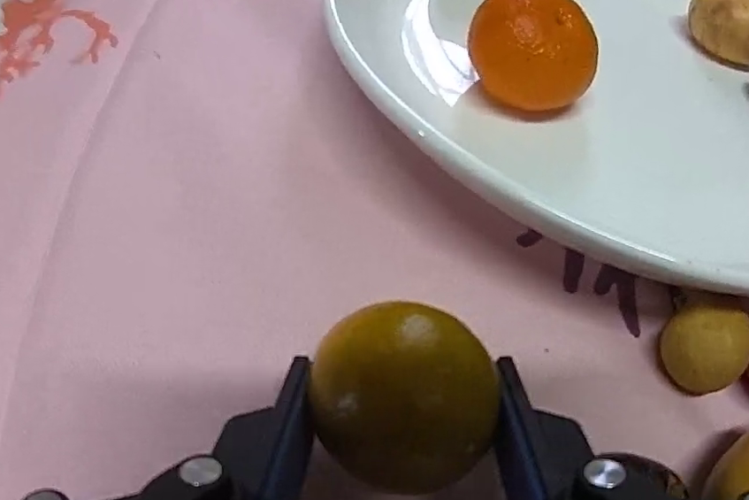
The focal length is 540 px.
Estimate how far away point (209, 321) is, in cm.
13.7
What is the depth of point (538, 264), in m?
0.155
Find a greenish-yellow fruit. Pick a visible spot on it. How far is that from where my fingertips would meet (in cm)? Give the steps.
Where the fingertips would meet: pixel (399, 373), depth ≈ 13.1 cm
Greenish-yellow fruit: pixel (402, 396), depth ≈ 9.3 cm
Forward = object depth - fingertip depth = 9.3 - 13.1 = -3.8 cm
Right of the fingertips ≈ 0.1 cm
Down from the fingertips ≈ -0.6 cm
Distance = √(forward² + right² + down²) = √((-3.8)² + 0.1² + (-0.6)²) = 3.8 cm
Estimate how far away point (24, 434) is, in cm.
11.2
